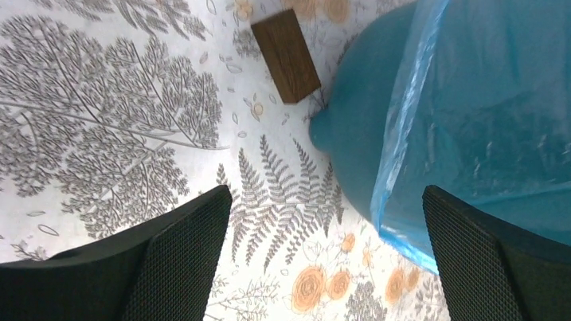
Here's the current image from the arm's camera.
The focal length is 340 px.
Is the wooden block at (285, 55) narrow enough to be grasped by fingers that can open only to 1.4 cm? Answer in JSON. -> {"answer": false}
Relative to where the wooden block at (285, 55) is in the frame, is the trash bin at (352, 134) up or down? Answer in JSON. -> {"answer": "down"}
